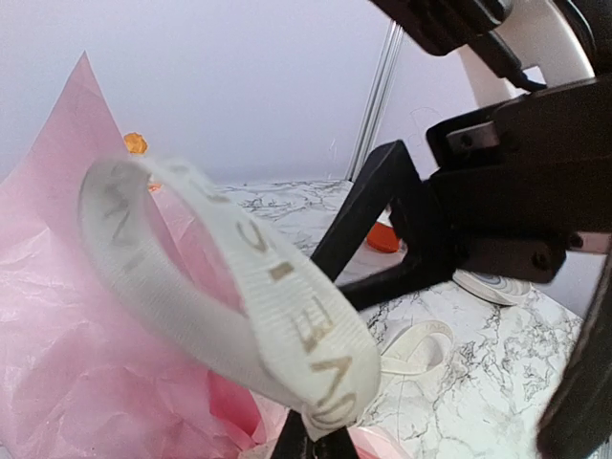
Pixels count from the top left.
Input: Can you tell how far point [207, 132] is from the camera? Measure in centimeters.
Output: 54.6
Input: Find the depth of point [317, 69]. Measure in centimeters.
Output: 63.7
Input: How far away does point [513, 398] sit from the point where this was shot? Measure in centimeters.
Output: 26.8
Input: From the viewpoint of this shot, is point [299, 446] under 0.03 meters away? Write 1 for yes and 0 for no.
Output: 0
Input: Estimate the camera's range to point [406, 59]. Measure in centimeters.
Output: 73.1
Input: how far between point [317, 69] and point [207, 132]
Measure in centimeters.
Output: 28.2
